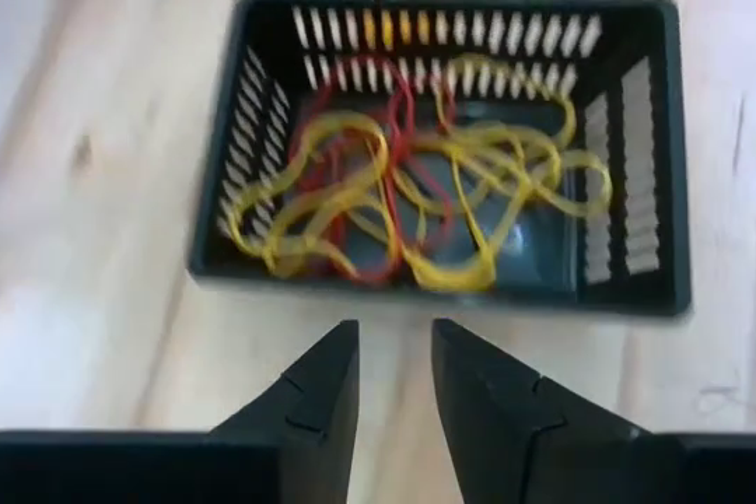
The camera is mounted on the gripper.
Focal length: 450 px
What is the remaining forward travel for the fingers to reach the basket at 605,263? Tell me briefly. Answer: About 6.1 cm along the axis.
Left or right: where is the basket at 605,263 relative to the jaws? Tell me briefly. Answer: Going by the photo, right.
